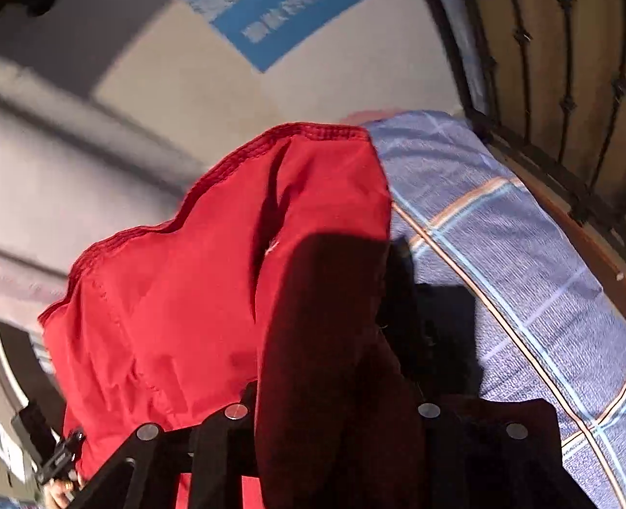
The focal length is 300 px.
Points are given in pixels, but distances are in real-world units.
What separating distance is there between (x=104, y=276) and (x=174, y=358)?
9.6cm

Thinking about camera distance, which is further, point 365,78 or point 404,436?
point 365,78

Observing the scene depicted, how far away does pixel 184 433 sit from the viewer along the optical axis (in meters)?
0.070

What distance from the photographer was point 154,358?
0.146 meters

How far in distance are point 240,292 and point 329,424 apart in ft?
0.260

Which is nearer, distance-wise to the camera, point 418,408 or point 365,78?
point 418,408

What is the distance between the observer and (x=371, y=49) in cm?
58.7

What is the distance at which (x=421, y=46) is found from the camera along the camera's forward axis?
2.039 ft

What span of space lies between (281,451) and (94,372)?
0.657 feet

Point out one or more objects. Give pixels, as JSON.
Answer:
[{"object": "blue sign", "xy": [283, 16]}, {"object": "beige wall", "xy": [196, 89]}, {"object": "blue plaid bedsheet", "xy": [550, 303]}, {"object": "black iron railing", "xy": [567, 105]}]

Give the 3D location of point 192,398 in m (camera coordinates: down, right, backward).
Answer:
(0.073, -0.064, -0.134)

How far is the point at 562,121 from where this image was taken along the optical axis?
1.471ft

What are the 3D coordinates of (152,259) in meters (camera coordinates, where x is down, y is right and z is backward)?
(0.002, -0.094, -0.159)

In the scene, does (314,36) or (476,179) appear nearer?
(476,179)

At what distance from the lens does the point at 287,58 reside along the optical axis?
0.529 m

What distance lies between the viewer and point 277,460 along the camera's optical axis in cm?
5.9

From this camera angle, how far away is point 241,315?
13.1 centimetres

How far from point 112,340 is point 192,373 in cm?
8.3
